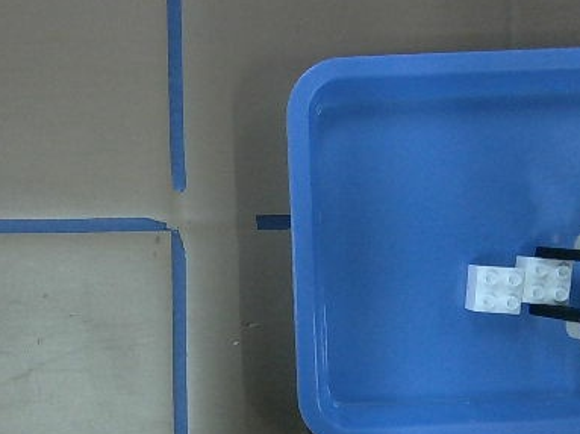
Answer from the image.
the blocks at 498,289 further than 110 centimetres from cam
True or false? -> false
